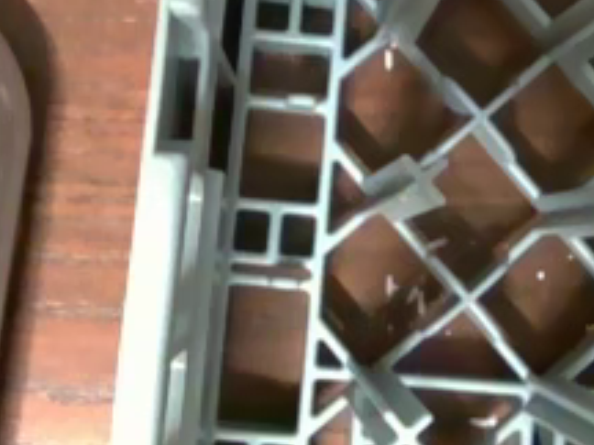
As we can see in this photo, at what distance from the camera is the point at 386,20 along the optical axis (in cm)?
24.5

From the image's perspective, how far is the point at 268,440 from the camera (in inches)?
10.24

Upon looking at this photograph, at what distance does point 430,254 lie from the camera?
0.260 metres

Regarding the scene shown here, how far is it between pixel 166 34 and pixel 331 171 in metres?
0.095

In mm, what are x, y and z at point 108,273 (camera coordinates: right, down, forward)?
(-58, 15, 278)

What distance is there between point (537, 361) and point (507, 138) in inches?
2.71

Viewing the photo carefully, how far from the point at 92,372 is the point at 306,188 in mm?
86

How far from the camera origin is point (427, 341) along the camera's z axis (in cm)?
26.9

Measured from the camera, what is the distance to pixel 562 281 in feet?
0.909

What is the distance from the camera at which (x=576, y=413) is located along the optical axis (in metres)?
0.234

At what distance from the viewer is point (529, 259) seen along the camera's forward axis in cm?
27.6

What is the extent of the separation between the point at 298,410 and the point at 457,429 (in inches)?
1.86

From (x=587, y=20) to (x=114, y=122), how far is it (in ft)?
0.477

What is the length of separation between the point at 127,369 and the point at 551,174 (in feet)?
0.514

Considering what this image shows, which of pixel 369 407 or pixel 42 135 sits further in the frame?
pixel 42 135

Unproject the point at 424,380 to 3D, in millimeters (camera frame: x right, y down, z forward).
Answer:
(37, 45, 261)

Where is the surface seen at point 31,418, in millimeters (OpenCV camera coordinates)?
(-81, 59, 276)

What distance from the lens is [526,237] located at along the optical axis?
0.864 feet

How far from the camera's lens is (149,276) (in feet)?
0.584
